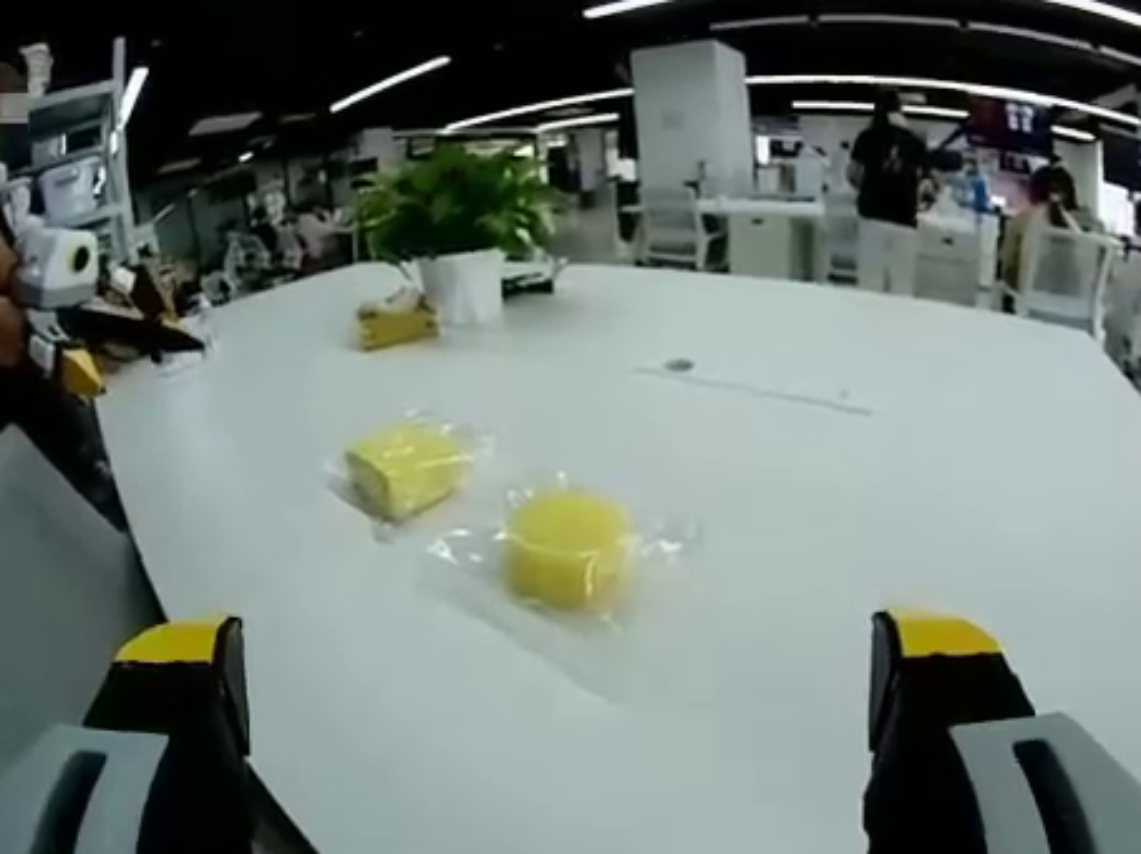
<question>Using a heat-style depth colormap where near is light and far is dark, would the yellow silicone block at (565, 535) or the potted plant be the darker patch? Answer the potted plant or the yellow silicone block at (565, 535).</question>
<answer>the potted plant</answer>
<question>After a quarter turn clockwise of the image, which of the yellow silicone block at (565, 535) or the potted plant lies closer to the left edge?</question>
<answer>the yellow silicone block</answer>
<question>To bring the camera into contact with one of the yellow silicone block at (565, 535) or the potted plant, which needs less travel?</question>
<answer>the yellow silicone block</answer>
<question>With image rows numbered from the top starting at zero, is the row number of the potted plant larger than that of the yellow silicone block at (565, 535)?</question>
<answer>no</answer>
